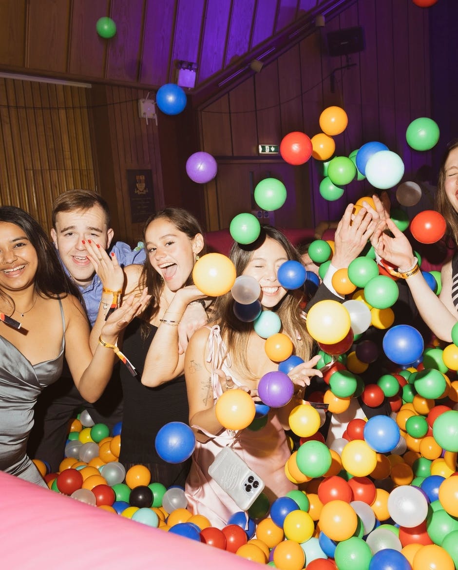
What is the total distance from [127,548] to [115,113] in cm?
498

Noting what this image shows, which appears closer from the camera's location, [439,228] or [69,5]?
[439,228]

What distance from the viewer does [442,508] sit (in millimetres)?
1567

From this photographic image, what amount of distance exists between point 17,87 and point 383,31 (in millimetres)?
5220

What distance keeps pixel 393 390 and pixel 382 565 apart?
91 cm

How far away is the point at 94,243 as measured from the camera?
2049 millimetres

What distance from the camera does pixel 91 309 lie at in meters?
2.37

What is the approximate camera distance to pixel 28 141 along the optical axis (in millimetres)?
4691

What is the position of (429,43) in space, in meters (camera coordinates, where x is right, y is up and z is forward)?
(2.98, 3.59, 7.52)

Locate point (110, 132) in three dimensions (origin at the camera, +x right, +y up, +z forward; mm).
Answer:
(-1192, 1539, 5113)

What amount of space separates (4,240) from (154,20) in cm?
409

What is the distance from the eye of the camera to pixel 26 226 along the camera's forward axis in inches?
75.1

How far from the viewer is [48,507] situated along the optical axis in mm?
855

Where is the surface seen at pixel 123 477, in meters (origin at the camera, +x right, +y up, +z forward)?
(-0.46, -0.84, 2.21)

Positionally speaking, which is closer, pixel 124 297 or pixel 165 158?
pixel 124 297

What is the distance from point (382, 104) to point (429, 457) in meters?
6.38

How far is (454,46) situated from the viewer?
710 cm

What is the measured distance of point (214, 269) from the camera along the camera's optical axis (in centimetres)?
135

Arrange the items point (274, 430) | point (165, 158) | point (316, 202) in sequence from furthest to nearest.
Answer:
point (316, 202)
point (165, 158)
point (274, 430)

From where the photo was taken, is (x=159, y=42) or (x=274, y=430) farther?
(x=159, y=42)

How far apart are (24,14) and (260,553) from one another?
453 centimetres

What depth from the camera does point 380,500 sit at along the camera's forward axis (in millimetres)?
1674

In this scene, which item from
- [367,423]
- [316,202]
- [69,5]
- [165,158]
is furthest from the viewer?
[316,202]
